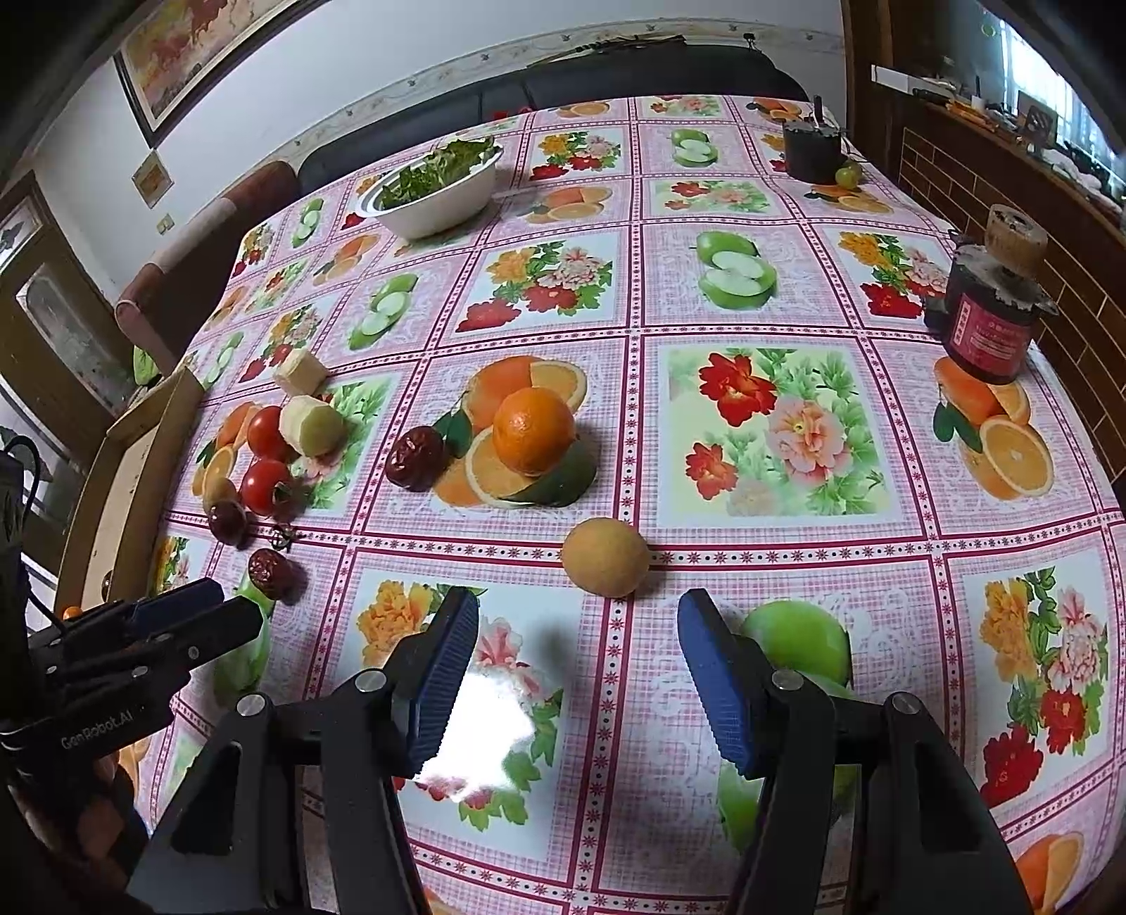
> Getting the tan round fruit located at 606,557 to the dark cup located at 811,152 means moving it which way on screen, right or left?
right
> Judging by the image, which way, down or up, should the dark cup located at 811,152 go to reach the tan round fruit located at 606,557?
down
> Would getting the dark cup located at 811,152 to the tan round fruit located at 606,557 involve moving it closer to the camera or farther from the camera?
closer
